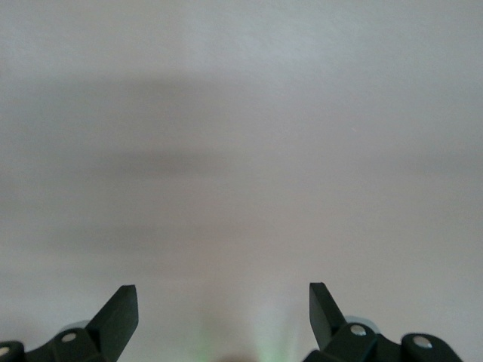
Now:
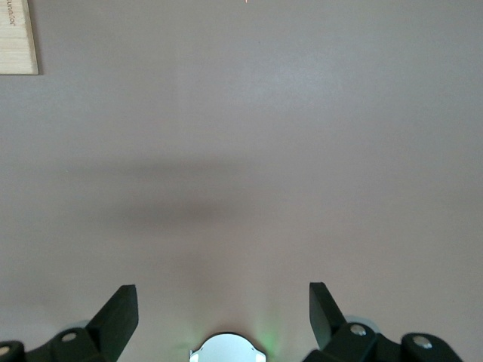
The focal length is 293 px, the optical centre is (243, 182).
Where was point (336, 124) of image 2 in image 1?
[379, 157]
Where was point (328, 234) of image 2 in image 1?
[352, 273]
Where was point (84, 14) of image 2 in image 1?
out of view
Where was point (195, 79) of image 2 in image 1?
[208, 96]
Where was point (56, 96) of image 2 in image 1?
[14, 111]
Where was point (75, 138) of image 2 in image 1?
[47, 165]
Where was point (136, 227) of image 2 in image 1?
[130, 266]
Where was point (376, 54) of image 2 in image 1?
[441, 74]
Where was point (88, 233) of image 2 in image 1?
[71, 272]
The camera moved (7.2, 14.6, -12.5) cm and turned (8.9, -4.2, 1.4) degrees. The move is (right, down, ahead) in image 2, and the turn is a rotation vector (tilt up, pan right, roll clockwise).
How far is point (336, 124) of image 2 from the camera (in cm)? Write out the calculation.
Match in image 1: (379, 157)
Lens distortion: small
Without the rotation = (379, 157) rotated by (-8.9, 4.2, -1.4) degrees = (406, 199)
Disparity in y = 199 - 124 = 75 px
Pixels from centre = 199 - 182 = 17 px
Depth = (focal length × move down - pixels from centre × move ahead) / disparity = (293 × 14.6 - 17 × (-12.5)) / 75 = (4277.8 - (-212.5)) / 75 = 4490.3 / 75 = 59.9 cm
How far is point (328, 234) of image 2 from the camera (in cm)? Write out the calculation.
Match in image 1: (352, 273)
Lens distortion: small
Without the rotation = (352, 273) rotated by (-8.9, 4.2, -1.4) degrees = (388, 327)
Disparity in y = 327 - 234 = 93 px
Pixels from centre = 327 - 182 = 145 px
Depth = (focal length × move down - pixels from centre × move ahead) / disparity = (293 × 14.6 - 145 × (-12.5)) / 93 = (4277.8 - (-1812.5)) / 93 = 6090.3 / 93 = 65.5 cm
